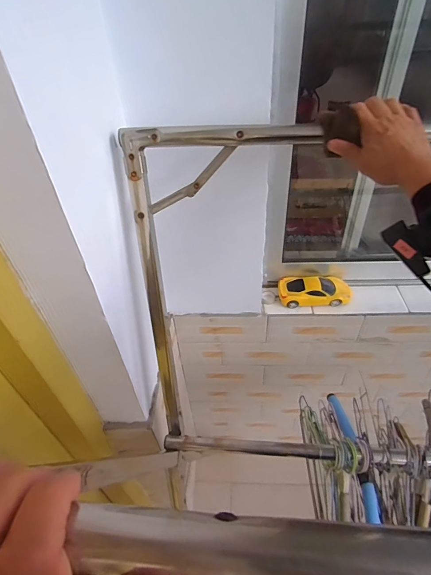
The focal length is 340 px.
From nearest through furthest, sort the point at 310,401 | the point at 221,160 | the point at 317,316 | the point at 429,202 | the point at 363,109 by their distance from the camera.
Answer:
the point at 429,202
the point at 363,109
the point at 221,160
the point at 317,316
the point at 310,401

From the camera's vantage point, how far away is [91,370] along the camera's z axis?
657 mm

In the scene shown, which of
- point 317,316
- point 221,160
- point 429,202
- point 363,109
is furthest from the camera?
point 317,316

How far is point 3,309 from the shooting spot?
0.426 meters

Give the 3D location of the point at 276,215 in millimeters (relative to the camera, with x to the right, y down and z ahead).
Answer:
(149, -177, 835)

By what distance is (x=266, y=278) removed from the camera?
99.2 cm

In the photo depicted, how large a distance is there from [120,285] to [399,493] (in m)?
0.673

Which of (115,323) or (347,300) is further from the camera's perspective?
(347,300)

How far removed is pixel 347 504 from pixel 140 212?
2.202 feet

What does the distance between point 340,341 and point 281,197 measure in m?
0.471

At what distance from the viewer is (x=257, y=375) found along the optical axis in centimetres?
112.8

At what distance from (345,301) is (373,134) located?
1.914 ft

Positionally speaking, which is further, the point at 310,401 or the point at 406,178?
the point at 310,401

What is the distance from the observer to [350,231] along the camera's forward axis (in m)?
0.922

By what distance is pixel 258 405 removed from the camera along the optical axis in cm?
128.1

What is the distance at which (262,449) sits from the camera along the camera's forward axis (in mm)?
659

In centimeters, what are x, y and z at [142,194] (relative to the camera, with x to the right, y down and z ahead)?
(-11.2, -14.3, 53.0)

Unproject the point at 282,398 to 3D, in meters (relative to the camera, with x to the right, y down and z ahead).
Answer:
(0.235, 0.392, 1.219)

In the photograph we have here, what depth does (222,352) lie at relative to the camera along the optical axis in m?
1.051

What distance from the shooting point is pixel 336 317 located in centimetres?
93.6

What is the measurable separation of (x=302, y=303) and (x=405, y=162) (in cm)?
56.5

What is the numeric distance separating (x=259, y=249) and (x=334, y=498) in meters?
0.542
